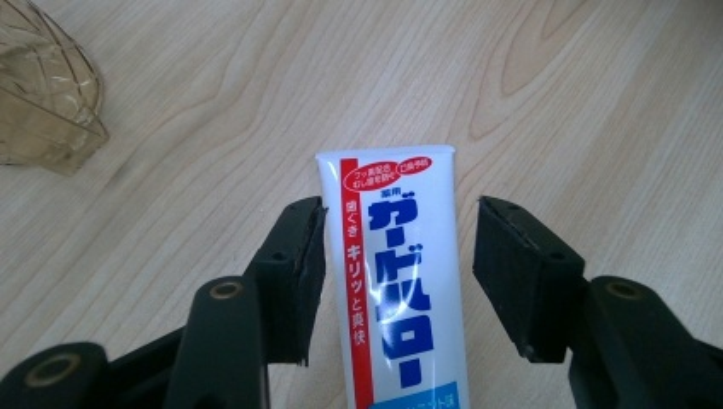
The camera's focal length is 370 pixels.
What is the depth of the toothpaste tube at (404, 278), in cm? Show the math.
Real size: about 4.6 cm
Opposite edges: (337, 283), (458, 275)
Size in the image = sqrt((458 - 337)^2 + (283 - 275)^2) = 121 px
Depth = focal length * real size / size in the image = 370 * 4.6 / 121 = 14.1 cm
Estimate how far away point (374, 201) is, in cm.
15.1
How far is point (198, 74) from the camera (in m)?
0.185
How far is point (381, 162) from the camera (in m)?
0.159
